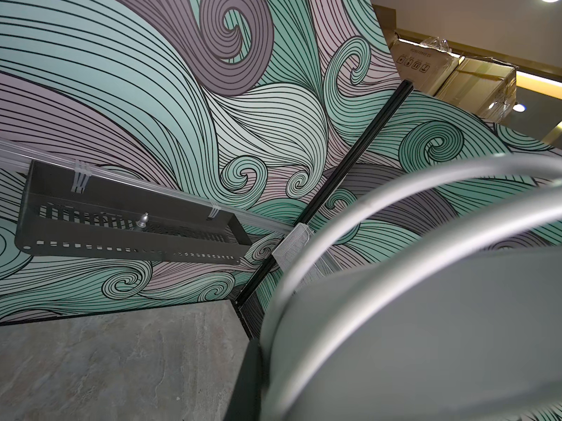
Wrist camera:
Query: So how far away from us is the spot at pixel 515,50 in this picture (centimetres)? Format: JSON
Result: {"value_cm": 185}
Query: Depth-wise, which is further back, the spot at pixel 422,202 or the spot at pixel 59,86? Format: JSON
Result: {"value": "spot at pixel 422,202"}
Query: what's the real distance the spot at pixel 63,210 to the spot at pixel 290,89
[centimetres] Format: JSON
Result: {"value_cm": 50}
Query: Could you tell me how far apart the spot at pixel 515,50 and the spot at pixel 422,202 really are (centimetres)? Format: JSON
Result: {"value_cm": 202}
